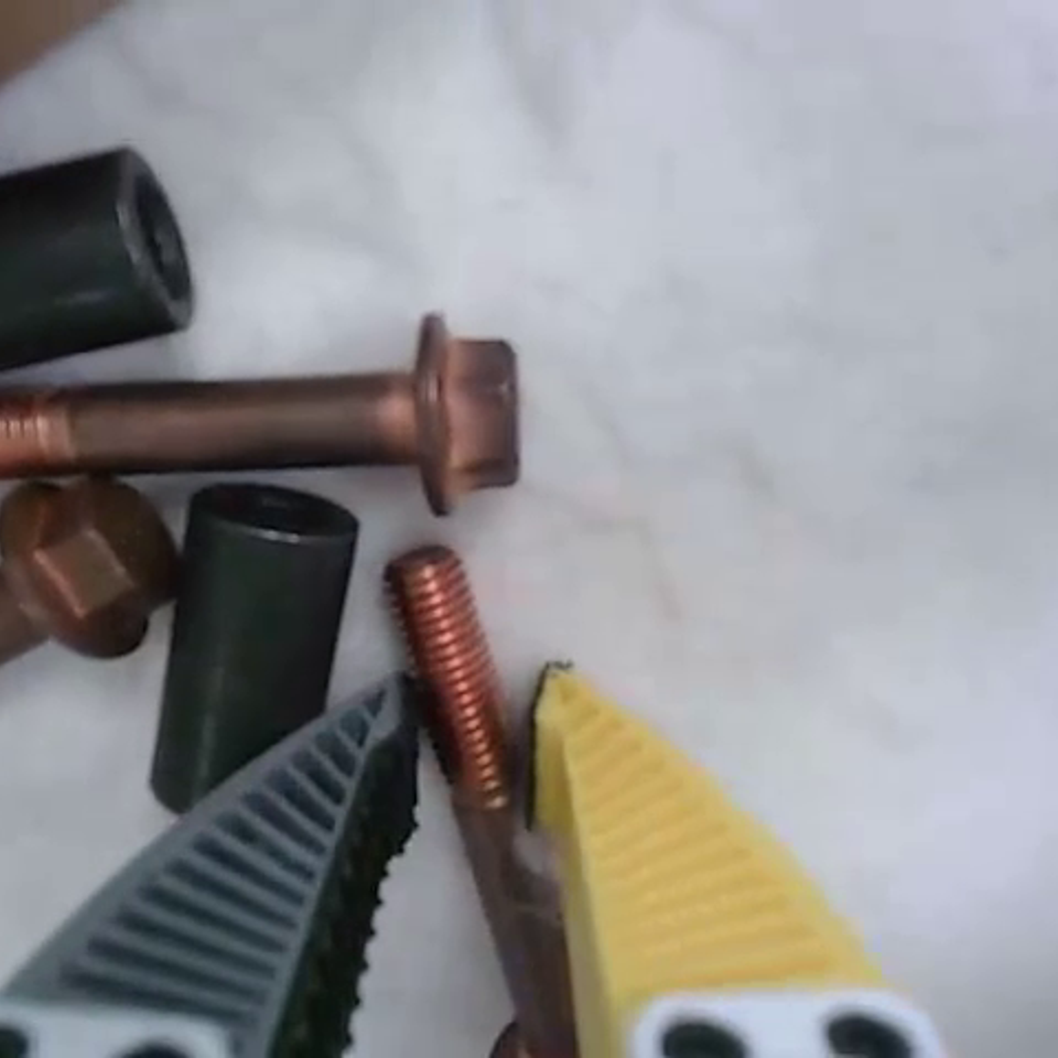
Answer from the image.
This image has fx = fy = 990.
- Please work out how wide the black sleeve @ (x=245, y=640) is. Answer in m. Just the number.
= 0.017
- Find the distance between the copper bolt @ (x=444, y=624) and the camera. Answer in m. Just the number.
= 0.113
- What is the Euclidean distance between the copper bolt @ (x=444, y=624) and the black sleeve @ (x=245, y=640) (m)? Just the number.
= 0.023
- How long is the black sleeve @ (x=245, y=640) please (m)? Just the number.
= 0.030
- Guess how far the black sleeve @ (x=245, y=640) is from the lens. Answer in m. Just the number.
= 0.102
